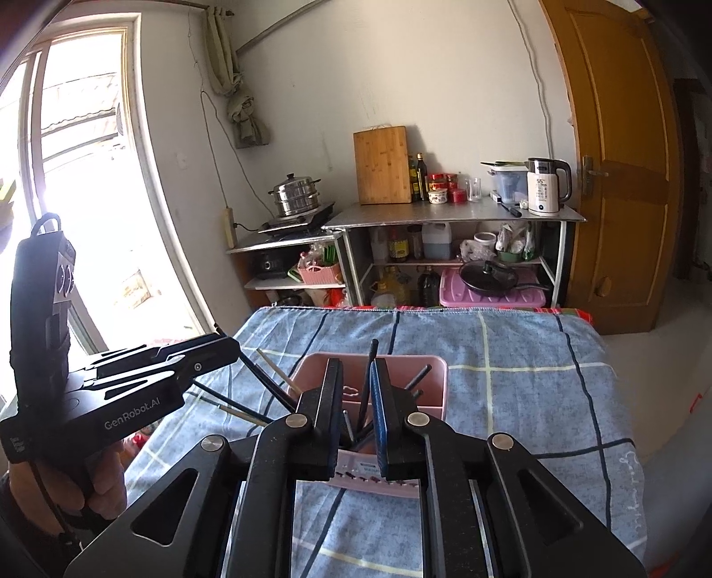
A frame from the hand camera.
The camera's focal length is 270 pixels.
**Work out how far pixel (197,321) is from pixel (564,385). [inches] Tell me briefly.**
Approximately 65.8 inches.

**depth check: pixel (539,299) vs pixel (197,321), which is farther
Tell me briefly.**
My answer is pixel (197,321).

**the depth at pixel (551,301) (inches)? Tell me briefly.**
The camera is 42.8 inches from pixel (551,301).

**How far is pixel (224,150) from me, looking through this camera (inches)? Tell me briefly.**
Somewhere near 53.0 inches.

